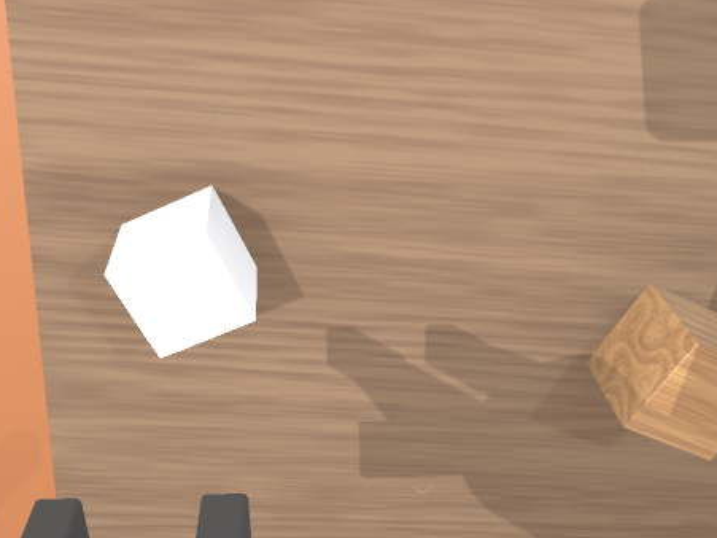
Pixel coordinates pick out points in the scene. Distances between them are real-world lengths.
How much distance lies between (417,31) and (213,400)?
0.15 metres

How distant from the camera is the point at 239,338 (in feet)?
0.96

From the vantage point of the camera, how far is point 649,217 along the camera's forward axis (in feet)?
0.93

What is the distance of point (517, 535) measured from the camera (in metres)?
0.36

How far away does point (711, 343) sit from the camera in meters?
0.27

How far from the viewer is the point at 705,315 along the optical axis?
29.5 cm

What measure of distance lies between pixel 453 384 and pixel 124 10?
6.99 inches

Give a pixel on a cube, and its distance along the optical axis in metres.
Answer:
[183, 272], 0.239 metres

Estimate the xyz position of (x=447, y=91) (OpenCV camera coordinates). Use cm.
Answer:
(2.7, -5.5, 25.6)

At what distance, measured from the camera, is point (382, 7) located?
9.50 inches

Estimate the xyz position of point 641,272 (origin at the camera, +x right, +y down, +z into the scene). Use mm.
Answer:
(101, 2, 296)

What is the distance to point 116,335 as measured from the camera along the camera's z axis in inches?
11.30

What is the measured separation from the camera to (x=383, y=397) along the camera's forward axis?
0.31 m
